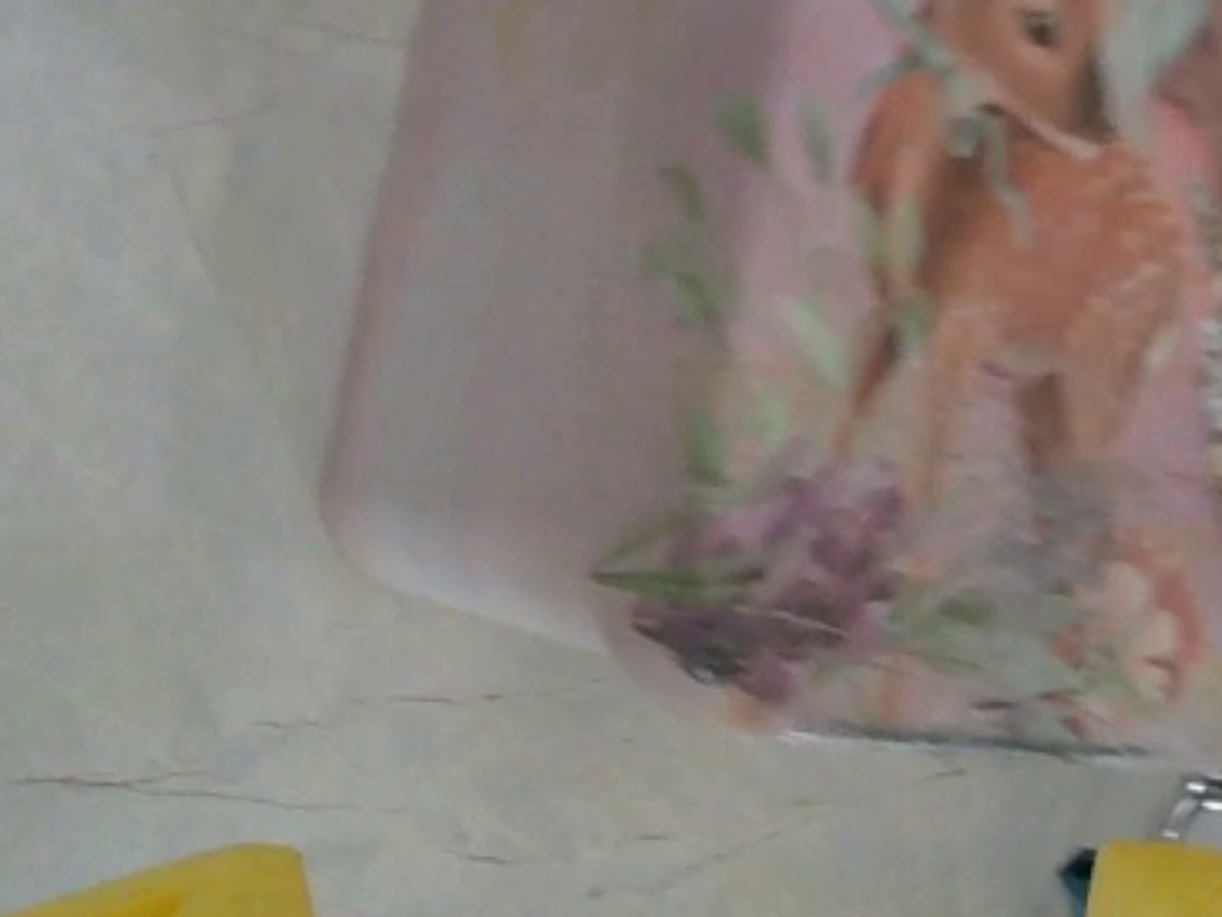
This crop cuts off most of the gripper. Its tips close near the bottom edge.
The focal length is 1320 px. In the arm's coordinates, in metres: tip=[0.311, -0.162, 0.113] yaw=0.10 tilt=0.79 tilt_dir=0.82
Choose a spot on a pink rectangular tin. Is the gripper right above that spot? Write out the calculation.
Pink rectangular tin: pixel (642, 277)
Spot straight below the gripper: (255, 715)
Error right in the picture ~ 0.006 m
Error up in the picture ~ 0.048 m
Picture right, in the arm's axes = (cos(yaw), sin(yaw)) = (cos(0.10), sin(0.10)) = (0.995, 0.100)
Picture up, in the arm's axes = (-sin(yaw), cos(yaw)) = (-0.100, 0.995)
Move = error right * picture right + error up * picture up = 0.006 * (0.995, 0.100) + 0.048 * (-0.100, 0.995) = (0.001, 0.048) m
New position = tip + move = (0.311, -0.162) + (0.001, 0.048) = (0.312, -0.114) m
Length of the move = sqrt(0.001**2 + 0.048**2) = 0.048 m
Lined up (within 0.02 m)? 0.048 >= 0.02, so no
